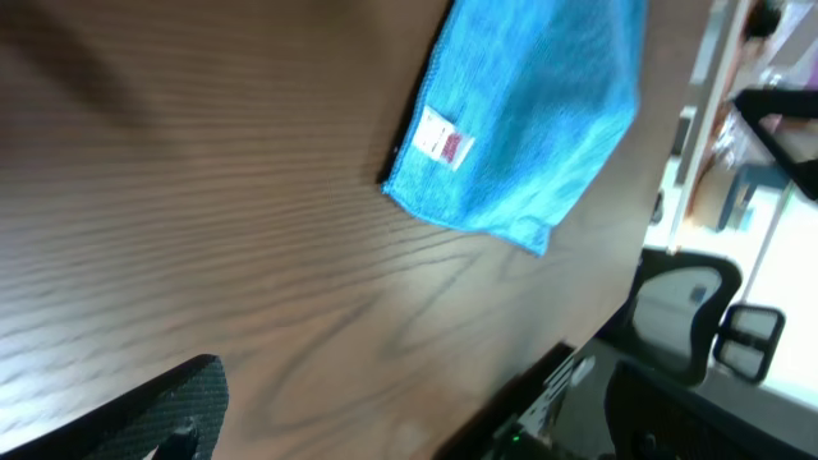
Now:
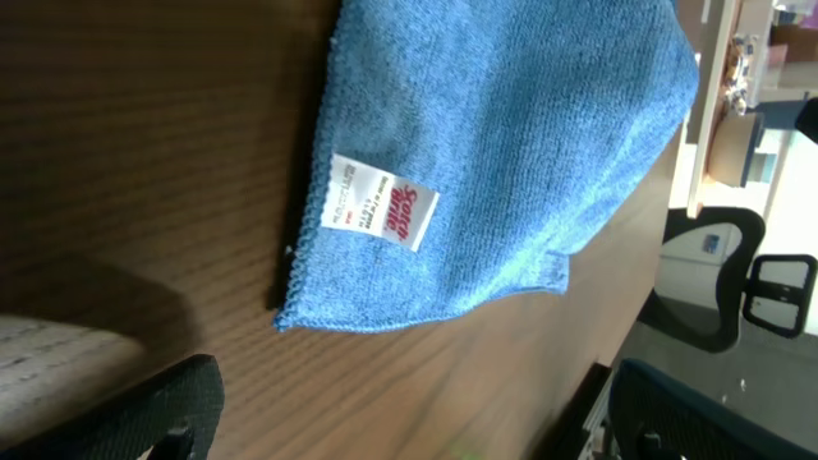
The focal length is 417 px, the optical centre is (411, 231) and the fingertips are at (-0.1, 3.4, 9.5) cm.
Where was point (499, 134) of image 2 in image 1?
[510, 121]
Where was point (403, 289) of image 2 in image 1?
[441, 200]
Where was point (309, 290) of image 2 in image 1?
[400, 175]
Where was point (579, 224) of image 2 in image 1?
[555, 199]
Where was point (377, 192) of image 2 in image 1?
[439, 135]
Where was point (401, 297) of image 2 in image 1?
[439, 204]
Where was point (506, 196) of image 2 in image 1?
[509, 159]
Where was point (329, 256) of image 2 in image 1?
[411, 161]
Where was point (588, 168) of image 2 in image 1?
[562, 150]
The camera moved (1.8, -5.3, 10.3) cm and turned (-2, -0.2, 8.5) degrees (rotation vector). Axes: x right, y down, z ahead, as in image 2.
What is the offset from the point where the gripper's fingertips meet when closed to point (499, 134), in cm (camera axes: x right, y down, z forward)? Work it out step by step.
In image 1: (510, 121)
Lens distortion: small
Without the rotation = (510, 121) rotated by (2, 0.2, -8.5) degrees = (494, 91)
Shift in y = 91 − 134 = -43 px
Pixels from centre = 91 − 231 = -140 px
Depth = (focal length × move down − pixels from centre × move ahead) / shift = (417 × (-5.3) − (-140) × 10.3) / (-43) = (-2210.1 − (-1442)) / (-43) = -768.1 / (-43) = 17.9 cm
Right of the camera = (x − centre x) × depth / focal length = (499 − 411) × 17.9 / 417 = 3.8 cm
Down from the camera = (y − centre y) × depth / focal length = (134 − 231) × 17.9 / 417 = -4.2 cm
Offset = (right, down, depth) − fingertips = (3.8, -4.2, 17.9) − (-0.1, 3.4, 9.5) = (3.9, -7.6, 8.4) cm
Between the fingers? no
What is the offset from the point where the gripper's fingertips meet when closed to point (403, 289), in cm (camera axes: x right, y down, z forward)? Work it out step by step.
In image 1: (441, 200)
Lens distortion: small
Without the rotation = (441, 200) rotated by (2, 0.2, -8.5) degrees = (437, 181)
Shift in y = 181 − 289 = -108 px
Pixels from centre = 181 − 231 = -50 px
Depth = (focal length × move down − pixels from centre × move ahead) / shift = (417 × (-5.3) − (-50) × 10.3) / (-108) = (-2210.1 − (-515)) / (-108) = -1695.1 / (-108) = 15.7 cm
Right of the camera = (x − centre x) × depth / focal length = (403 − 411) × 15.7 / 417 = -0.3 cm
Down from the camera = (y − centre y) × depth / focal length = (289 − 231) × 15.7 / 417 = 2.2 cm
Offset = (right, down, depth) − fingertips = (-0.3, 2.2, 15.7) − (-0.1, 3.4, 9.5) = (-0.2, -1.2, 6.2) cm
Between the fingers? no
